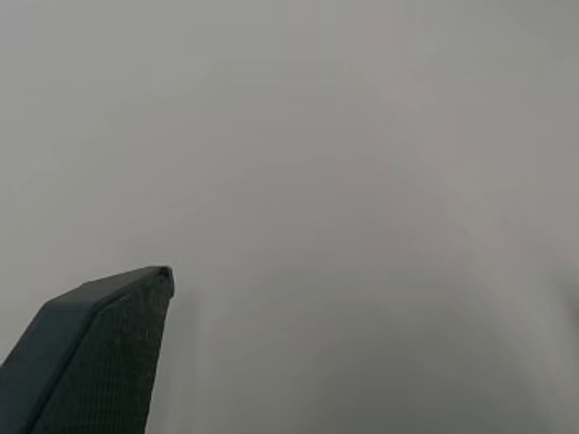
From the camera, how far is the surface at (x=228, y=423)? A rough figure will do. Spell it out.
ten centimetres
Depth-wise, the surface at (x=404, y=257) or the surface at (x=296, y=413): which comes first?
the surface at (x=296, y=413)
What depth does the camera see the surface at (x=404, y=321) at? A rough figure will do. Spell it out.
twelve centimetres
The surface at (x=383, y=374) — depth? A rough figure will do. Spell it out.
eleven centimetres
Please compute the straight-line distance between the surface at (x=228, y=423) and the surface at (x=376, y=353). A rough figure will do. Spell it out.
three centimetres
